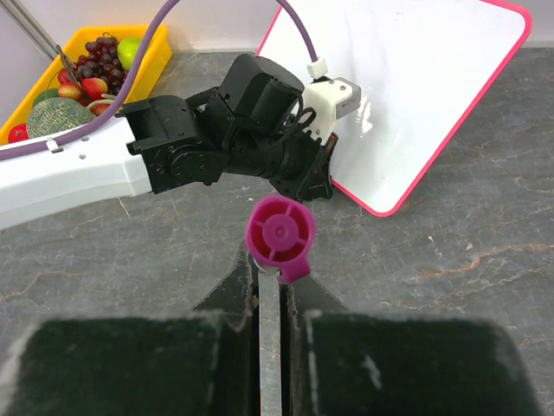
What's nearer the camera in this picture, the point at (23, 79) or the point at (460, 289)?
The point at (460, 289)
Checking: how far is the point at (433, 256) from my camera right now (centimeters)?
About 44.0cm
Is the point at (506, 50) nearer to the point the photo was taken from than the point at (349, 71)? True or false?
True
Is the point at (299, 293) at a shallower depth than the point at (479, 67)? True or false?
True
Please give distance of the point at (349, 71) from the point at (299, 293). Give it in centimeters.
About 46.0cm
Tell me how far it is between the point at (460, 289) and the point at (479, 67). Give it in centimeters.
About 26.5cm
